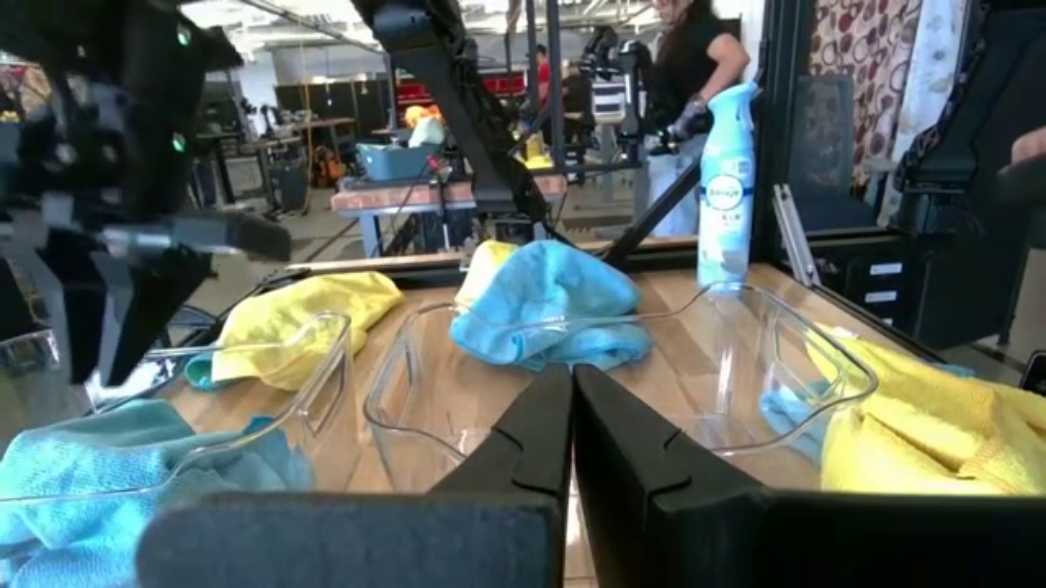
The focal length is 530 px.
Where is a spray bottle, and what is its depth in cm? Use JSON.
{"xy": [728, 160], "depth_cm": 59.7}
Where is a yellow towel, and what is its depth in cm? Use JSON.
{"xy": [270, 316], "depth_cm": 59.3}
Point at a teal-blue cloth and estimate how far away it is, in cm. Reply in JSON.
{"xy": [553, 285], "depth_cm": 57.1}
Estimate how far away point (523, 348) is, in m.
0.492
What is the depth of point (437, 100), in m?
0.582
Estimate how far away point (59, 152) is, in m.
0.237
